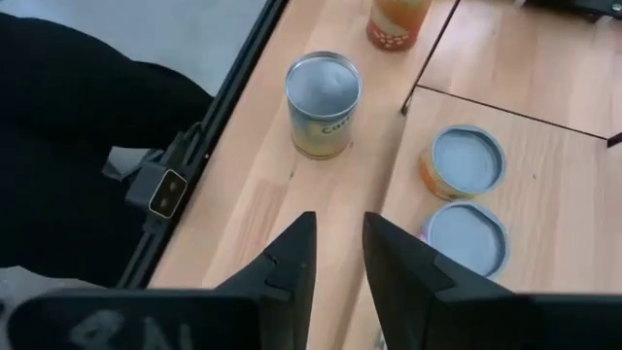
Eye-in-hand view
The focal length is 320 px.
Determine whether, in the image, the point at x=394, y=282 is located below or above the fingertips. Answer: Below
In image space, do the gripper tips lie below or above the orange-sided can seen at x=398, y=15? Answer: Below
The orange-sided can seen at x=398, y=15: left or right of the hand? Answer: Right
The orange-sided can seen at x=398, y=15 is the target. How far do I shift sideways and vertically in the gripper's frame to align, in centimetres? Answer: Right 8.4 centimetres; up 9.9 centimetres
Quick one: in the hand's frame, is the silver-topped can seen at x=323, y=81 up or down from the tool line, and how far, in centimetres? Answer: Up 3.5 centimetres
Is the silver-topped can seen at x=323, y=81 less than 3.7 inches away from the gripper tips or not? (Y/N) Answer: N
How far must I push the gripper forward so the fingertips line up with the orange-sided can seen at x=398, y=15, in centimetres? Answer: Around 29.5 centimetres
